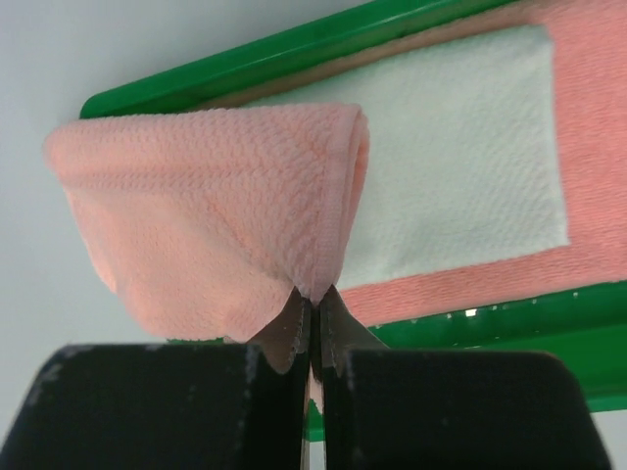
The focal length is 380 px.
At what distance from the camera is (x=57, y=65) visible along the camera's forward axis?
28.8cm

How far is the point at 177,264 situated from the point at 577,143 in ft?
0.746

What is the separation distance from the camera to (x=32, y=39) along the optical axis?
0.935 feet

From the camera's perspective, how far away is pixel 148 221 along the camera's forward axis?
0.191 metres

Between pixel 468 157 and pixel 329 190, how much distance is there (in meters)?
0.104

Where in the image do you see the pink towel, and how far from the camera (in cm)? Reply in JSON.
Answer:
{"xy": [211, 215], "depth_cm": 17.6}

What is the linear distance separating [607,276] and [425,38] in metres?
0.177

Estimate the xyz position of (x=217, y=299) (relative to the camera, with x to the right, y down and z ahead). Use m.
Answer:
(-0.051, 0.036, 0.197)

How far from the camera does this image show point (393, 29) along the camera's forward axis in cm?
19.2

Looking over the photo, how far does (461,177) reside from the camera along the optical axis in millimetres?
217

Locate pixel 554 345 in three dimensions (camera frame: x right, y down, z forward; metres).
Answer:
(0.160, 0.080, 0.259)

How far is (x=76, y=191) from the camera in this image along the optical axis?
0.198m

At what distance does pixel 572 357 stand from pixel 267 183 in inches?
9.17

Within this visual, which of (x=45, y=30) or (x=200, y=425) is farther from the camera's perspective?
(x=45, y=30)

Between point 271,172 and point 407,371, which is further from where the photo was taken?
point 271,172

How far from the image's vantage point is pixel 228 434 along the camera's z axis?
0.034 meters

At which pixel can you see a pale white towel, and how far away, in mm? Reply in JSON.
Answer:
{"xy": [460, 166], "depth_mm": 216}

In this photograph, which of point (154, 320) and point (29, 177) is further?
point (29, 177)

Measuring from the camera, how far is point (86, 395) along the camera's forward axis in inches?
1.39
